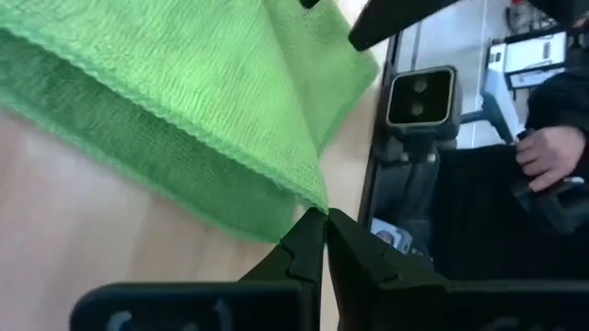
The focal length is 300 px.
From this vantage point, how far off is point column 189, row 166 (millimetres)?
~119 mm

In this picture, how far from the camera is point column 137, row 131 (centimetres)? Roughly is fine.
~10 cm

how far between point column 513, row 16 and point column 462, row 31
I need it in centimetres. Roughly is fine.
~190 cm

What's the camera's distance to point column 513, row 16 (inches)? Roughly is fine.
~160 in

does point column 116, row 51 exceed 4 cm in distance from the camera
Yes

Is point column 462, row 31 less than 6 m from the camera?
Yes

